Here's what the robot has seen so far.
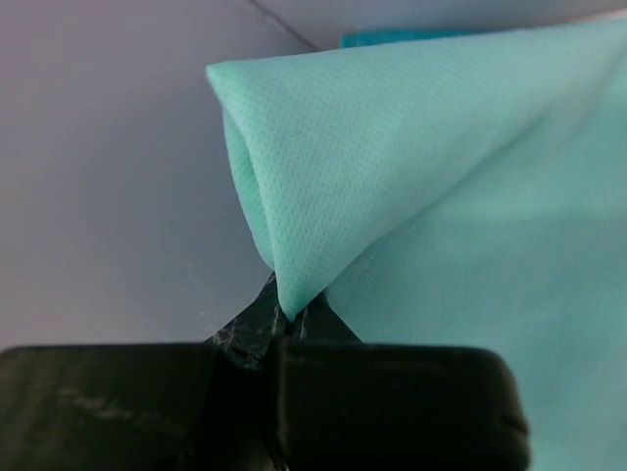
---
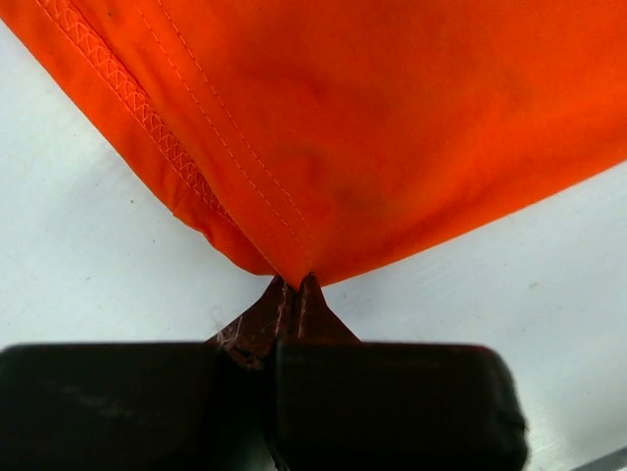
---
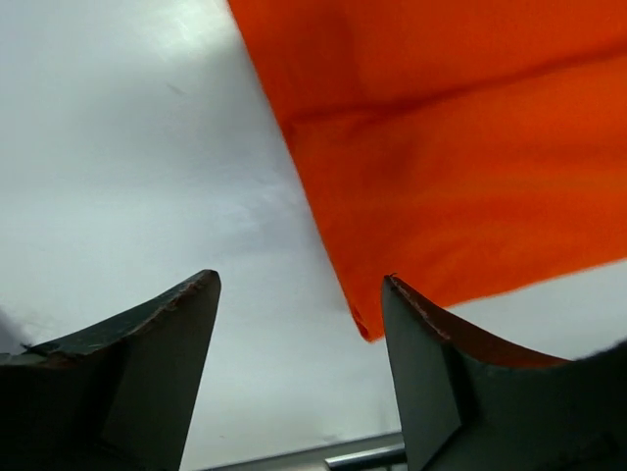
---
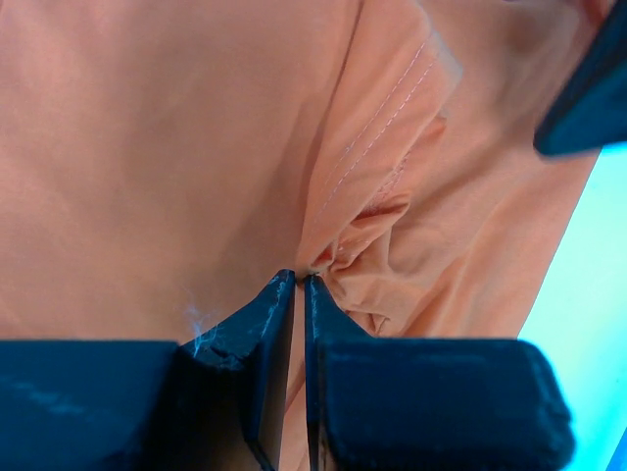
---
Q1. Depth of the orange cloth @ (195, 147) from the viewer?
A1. Approx. 149mm

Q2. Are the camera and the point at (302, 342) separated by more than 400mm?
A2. No

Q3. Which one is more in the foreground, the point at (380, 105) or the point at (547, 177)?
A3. The point at (380, 105)

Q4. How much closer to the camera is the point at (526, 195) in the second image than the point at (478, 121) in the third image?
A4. 35mm

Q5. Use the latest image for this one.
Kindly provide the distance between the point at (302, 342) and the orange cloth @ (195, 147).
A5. Approx. 96mm

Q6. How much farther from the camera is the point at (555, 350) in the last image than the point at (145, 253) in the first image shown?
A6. 38mm

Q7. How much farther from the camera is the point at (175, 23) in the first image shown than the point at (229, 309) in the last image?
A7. 38mm

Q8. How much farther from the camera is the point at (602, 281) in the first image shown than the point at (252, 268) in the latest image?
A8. 32mm

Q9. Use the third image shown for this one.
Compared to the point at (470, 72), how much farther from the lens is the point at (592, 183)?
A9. Approx. 31mm

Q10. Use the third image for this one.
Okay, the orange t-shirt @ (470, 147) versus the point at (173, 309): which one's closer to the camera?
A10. The point at (173, 309)

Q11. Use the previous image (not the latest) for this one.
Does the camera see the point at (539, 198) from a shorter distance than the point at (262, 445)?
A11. Yes

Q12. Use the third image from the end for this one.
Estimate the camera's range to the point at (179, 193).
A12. Approx. 131mm

